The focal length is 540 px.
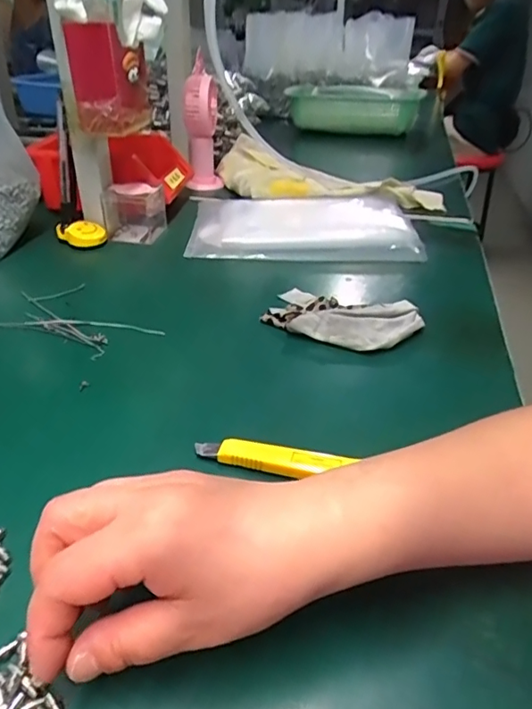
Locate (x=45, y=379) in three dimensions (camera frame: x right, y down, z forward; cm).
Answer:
(-25.3, 2.9, 61.3)

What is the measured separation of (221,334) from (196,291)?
5.3cm

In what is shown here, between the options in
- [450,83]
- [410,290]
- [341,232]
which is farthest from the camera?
[450,83]

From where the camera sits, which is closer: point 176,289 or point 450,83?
point 176,289

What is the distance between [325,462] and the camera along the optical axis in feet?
1.06

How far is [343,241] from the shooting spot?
1.991 feet

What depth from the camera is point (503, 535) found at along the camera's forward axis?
0.826 feet

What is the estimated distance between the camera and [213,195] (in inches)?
31.62

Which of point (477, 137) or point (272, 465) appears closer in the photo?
point (272, 465)

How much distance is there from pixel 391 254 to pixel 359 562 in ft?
1.42

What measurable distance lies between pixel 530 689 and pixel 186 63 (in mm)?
860

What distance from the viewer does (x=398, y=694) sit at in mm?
225

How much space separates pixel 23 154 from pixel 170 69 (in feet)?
1.21

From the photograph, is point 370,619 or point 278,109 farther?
point 278,109

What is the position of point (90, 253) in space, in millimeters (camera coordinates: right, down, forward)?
(-204, -118, 623)

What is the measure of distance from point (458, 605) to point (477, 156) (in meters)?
2.43

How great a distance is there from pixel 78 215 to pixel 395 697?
0.60 m

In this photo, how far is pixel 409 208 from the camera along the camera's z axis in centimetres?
72.7

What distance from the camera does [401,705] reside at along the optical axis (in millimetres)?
221

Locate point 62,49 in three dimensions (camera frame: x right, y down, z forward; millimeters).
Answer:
(-200, -299, 525)

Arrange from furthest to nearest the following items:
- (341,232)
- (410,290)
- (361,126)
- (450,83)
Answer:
1. (450,83)
2. (361,126)
3. (341,232)
4. (410,290)

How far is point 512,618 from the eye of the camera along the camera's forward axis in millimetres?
254

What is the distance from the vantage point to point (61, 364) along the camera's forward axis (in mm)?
609
